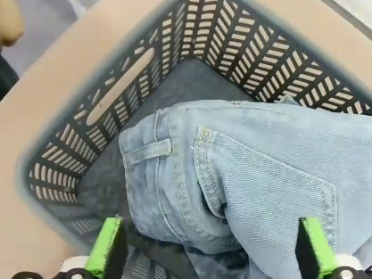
Operator: How far off is the basket at (209, 20) from whoever took this picture (centimetres)?
Robot: About 28.4cm.
Operator: How far is the basket at (209, 20) to the light blue denim at (271, 180) (centimetres)?
Robot: About 16.1cm.
Operator: In this photo, does the light blue denim at (271, 180) lie less than 9cm from the point the shot was taken from?
Robot: No.
